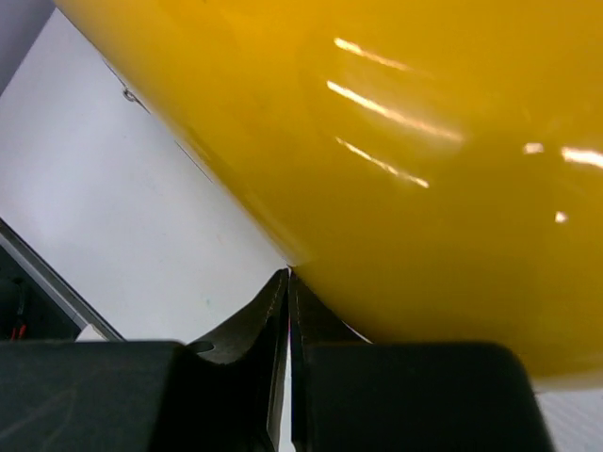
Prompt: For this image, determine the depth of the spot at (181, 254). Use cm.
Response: about 34.0 cm

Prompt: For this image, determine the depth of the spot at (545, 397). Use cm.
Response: about 22.2 cm

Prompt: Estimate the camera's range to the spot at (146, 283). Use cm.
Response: about 34.5 cm

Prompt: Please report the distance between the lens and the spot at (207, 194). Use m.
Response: about 0.346 m

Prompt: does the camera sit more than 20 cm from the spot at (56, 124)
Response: yes

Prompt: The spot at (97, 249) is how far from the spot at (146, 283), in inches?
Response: about 3.1 in

